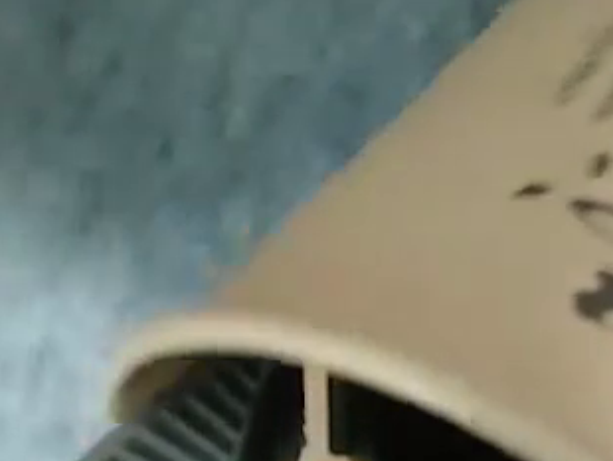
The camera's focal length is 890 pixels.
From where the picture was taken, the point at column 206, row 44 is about 14.7 centimeters away.
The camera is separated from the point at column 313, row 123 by 15.6 centimeters.
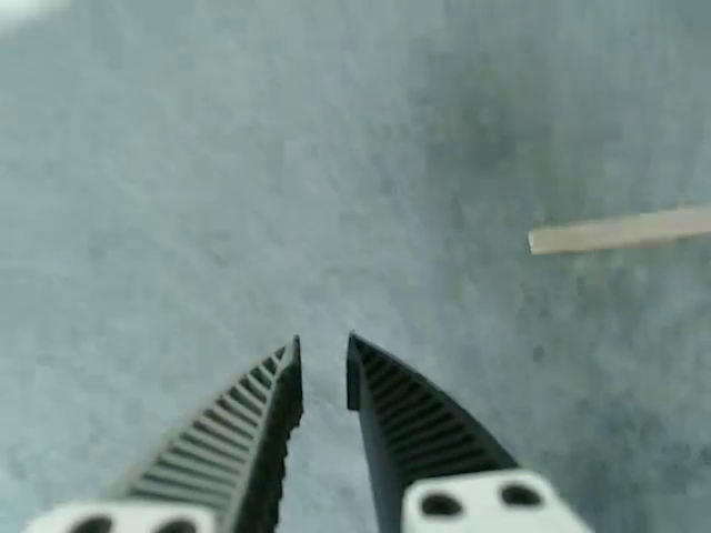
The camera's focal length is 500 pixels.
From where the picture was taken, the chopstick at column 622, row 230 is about 30.4 centimeters away.
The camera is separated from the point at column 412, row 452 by 9.4 centimeters.
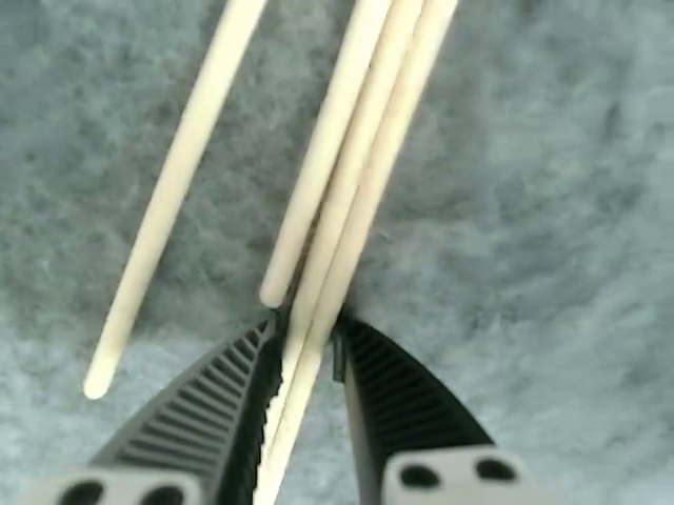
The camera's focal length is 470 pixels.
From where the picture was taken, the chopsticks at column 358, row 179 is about 11.1 centimeters away.
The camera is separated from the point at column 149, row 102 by 10.8 centimeters.
